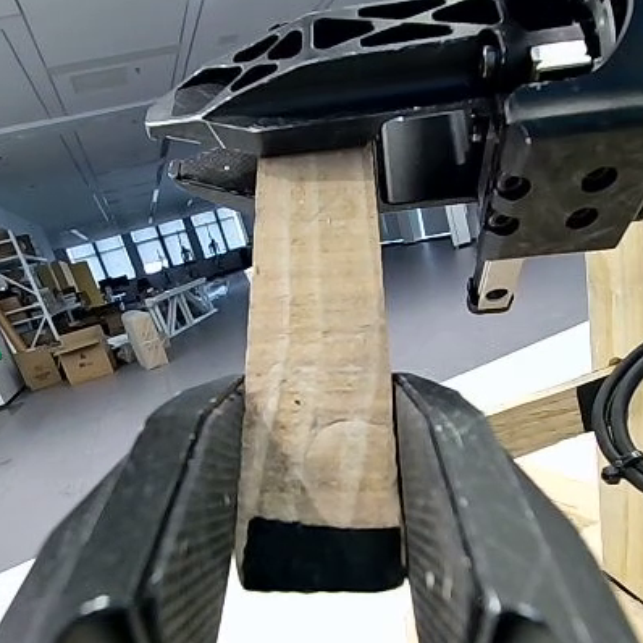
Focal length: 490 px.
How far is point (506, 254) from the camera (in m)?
0.113
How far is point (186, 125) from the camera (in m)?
0.112
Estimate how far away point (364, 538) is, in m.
0.080
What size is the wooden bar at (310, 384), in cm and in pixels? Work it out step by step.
True size ≈ 8.8 cm
Endpoints: (299, 155), (320, 589)
Apparent size = sqrt((320 - 299)^2 + (589 - 155)^2) = 435 px
